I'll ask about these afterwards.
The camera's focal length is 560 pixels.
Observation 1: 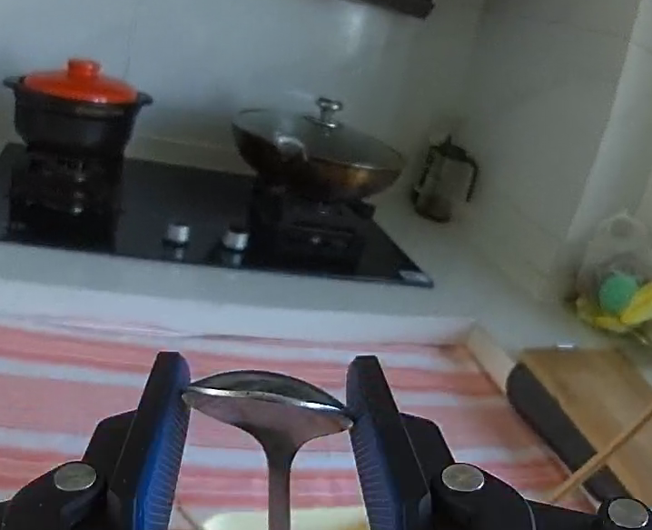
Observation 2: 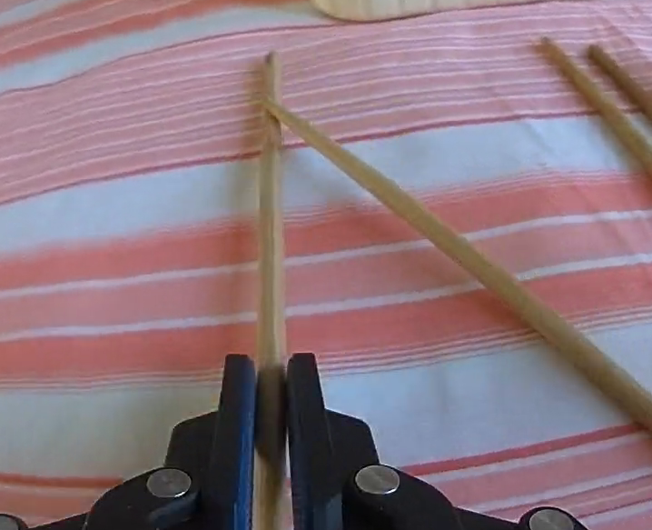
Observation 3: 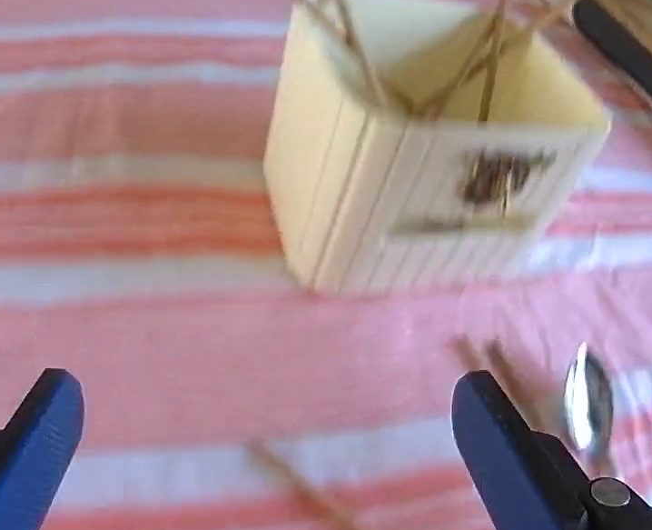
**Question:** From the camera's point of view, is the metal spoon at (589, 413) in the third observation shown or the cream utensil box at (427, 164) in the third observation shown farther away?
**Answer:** The metal spoon is the more distant one.

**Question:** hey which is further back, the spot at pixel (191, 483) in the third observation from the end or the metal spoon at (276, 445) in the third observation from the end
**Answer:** That's the spot at pixel (191, 483) in the third observation from the end.

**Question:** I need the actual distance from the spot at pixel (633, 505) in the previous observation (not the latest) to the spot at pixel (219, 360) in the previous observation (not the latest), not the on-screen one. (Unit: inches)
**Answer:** I get 4.3 inches.

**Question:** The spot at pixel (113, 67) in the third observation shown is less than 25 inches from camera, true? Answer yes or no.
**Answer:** Yes.

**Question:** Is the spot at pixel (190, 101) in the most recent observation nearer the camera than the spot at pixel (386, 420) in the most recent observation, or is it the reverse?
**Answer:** The spot at pixel (386, 420) in the most recent observation is closest.

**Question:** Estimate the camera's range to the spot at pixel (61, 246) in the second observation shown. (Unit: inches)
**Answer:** The depth is 6.8 inches.

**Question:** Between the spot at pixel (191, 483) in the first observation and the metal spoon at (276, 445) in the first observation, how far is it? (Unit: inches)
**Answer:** That's roughly 16.6 inches.

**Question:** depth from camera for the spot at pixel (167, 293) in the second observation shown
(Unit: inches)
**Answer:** About 6.2 inches.

